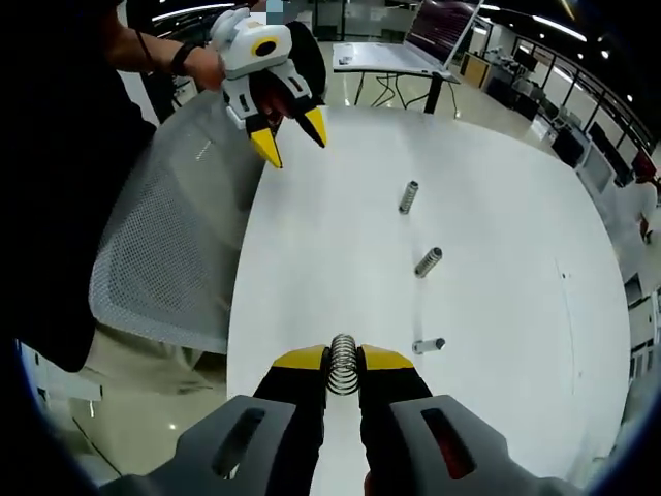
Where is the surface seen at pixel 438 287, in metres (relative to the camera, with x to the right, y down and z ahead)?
(0.127, 0.045, 0.257)

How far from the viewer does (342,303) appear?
0.815 ft

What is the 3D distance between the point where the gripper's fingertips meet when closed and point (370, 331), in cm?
11.5

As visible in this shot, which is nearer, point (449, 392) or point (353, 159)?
point (449, 392)

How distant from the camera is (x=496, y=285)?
257 mm

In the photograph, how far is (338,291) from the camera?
0.26 meters

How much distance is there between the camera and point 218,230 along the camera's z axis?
298mm

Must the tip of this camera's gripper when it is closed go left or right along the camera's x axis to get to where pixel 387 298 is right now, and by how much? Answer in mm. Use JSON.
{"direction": "right", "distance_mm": 54}

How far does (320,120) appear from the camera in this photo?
0.720 feet

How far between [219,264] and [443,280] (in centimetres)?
31.1

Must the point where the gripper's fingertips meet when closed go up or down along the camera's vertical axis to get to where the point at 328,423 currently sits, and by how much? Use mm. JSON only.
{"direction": "down", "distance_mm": 122}

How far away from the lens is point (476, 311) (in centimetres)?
24.1

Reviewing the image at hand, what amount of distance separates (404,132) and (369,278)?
13.94 inches

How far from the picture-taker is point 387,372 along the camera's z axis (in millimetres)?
79

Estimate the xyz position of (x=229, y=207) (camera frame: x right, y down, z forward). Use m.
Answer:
(-0.182, -0.076, 0.328)

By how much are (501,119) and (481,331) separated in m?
3.76

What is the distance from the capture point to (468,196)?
1.097 feet

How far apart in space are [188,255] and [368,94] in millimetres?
2524

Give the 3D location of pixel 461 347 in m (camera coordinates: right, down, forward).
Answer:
(0.150, 0.117, 0.220)

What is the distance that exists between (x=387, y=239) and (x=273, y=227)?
6.26 inches

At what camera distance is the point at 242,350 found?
0.22m

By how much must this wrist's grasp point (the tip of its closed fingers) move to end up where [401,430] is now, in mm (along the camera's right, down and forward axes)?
(13, -13, -82)

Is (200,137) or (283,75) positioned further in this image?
(200,137)

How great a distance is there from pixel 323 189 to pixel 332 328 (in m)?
0.21

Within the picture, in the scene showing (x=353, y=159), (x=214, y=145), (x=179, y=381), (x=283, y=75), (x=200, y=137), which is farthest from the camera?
(x=353, y=159)

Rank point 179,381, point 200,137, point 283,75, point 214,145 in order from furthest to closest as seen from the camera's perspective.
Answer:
point 214,145
point 200,137
point 179,381
point 283,75

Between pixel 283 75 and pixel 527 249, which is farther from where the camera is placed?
pixel 527 249
